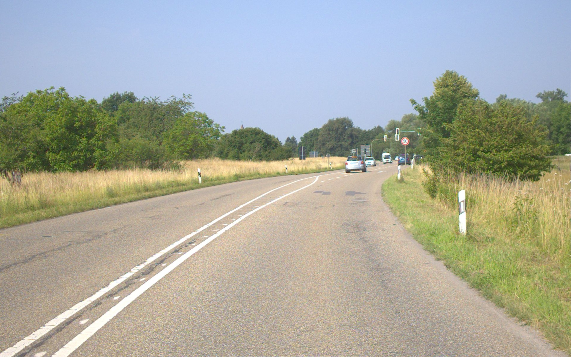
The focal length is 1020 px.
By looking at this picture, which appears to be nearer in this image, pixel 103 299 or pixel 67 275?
pixel 103 299

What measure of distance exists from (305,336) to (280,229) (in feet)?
44.5

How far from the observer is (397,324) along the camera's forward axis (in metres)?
9.92

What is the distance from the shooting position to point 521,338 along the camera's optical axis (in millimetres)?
9156

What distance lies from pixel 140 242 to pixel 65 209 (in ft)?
31.6

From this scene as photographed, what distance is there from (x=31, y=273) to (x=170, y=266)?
1.99m

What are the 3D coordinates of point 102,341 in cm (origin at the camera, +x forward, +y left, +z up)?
(864, 154, -140)

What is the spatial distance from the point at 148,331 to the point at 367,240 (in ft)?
38.3

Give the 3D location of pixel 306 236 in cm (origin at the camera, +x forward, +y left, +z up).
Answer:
(2088, -46, -125)

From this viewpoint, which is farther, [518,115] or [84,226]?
[518,115]

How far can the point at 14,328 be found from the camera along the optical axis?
9.25 m

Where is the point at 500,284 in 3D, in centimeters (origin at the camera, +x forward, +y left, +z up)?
(1192, -254, -128)

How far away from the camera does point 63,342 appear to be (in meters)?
8.57

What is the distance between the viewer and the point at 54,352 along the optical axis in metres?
8.13

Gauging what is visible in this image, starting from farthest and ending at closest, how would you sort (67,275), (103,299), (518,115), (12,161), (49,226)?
(12,161)
(518,115)
(49,226)
(67,275)
(103,299)

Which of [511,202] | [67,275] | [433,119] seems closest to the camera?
[67,275]

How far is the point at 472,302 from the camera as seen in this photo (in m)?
11.5

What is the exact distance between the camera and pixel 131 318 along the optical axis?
9.89 metres

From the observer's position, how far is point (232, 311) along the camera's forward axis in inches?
415

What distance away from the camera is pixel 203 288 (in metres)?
12.4

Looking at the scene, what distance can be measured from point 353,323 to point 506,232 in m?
13.4

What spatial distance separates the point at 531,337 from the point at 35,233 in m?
13.4

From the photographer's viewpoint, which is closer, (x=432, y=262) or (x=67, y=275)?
(x=67, y=275)
